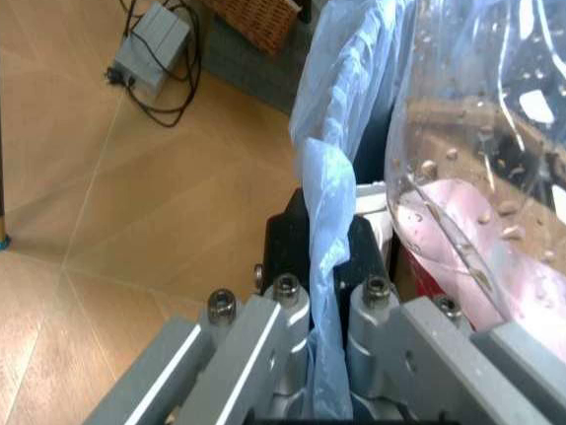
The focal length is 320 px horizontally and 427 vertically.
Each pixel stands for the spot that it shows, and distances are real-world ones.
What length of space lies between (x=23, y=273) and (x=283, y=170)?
737 mm

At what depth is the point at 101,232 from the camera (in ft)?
2.62

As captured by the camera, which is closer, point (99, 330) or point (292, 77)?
point (99, 330)

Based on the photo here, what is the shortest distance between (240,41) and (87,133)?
513 millimetres

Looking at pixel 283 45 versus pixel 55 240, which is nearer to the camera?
pixel 55 240

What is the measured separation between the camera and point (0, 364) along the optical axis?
641mm

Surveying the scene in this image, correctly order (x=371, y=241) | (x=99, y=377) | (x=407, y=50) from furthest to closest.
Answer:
(x=99, y=377) > (x=407, y=50) > (x=371, y=241)

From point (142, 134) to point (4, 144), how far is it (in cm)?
31.2

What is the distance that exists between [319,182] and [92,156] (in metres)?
0.92

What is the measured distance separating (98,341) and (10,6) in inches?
29.80

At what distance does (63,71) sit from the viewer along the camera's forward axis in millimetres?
895

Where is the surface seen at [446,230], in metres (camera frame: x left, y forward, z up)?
(-0.065, 0.125, -0.005)

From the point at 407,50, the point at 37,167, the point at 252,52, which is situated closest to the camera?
the point at 407,50

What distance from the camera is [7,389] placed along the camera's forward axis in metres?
0.63

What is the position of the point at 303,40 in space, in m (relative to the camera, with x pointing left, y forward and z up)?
(-0.080, 1.223, 0.497)

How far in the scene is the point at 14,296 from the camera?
68.4cm

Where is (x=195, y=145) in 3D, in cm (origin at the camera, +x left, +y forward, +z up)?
(27.1, 99.7, 15.7)

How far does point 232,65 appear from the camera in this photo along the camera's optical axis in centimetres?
110.1

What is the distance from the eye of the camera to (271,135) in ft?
3.76

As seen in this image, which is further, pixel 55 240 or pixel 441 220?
pixel 55 240

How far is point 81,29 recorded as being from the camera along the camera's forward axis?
963 millimetres

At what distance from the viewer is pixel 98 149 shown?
0.86 m

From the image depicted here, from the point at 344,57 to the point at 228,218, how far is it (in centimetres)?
86.4
